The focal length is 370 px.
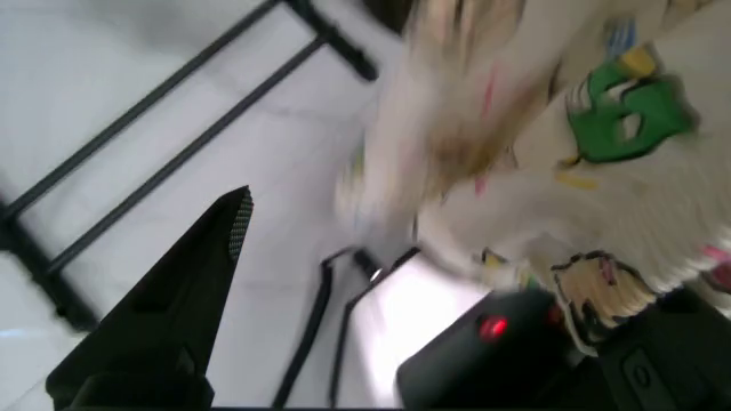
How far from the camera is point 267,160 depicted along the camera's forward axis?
0.728m

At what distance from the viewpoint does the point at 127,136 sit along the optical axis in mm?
735

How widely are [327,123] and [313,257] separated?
267 mm

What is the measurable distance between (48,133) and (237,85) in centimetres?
38.7

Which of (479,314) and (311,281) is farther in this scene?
(311,281)

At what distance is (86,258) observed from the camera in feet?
2.244

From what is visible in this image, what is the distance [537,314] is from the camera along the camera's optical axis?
1.414 feet

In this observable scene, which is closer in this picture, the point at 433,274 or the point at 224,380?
the point at 433,274

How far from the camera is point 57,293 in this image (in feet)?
2.109

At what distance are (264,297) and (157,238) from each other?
23.4 centimetres

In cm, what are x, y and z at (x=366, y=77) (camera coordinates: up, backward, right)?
(26.8, -76.1, 0.8)

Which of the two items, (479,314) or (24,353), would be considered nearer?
(479,314)

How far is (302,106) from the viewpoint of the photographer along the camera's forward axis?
0.752 metres

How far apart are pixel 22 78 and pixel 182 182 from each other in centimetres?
42.0

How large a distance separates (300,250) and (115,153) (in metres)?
0.419

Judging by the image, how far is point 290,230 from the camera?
699mm

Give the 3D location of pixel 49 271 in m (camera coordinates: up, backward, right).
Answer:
(-0.114, -0.660, -0.561)

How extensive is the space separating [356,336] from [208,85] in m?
0.609

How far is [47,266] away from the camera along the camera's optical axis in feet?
2.176

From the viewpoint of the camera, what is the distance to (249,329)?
2.170ft

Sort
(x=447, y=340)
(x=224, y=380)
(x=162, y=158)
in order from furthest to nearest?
(x=162, y=158)
(x=224, y=380)
(x=447, y=340)

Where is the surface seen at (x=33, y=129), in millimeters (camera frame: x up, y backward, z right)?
(157, -739, -660)

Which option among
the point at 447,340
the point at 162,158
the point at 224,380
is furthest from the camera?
the point at 162,158
